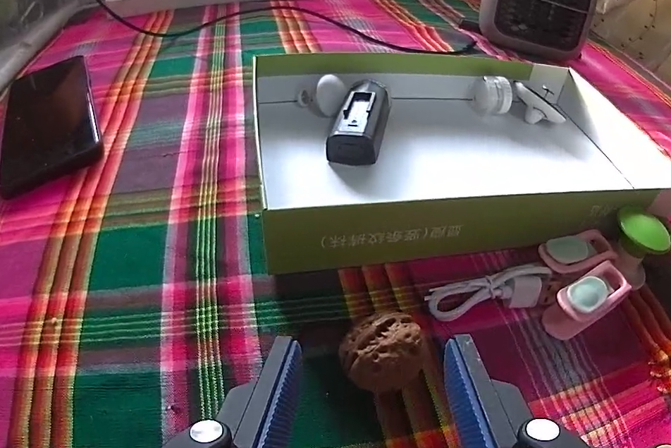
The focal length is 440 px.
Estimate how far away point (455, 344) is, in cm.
11.2
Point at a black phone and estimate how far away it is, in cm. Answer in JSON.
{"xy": [48, 124], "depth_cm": 21.9}
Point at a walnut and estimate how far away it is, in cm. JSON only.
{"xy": [383, 360], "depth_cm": 13.3}
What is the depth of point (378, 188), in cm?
21.9
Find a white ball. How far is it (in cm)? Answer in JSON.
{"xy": [330, 89], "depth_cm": 24.4}
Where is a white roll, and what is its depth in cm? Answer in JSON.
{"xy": [490, 96], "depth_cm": 27.4}
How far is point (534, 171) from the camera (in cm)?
24.9
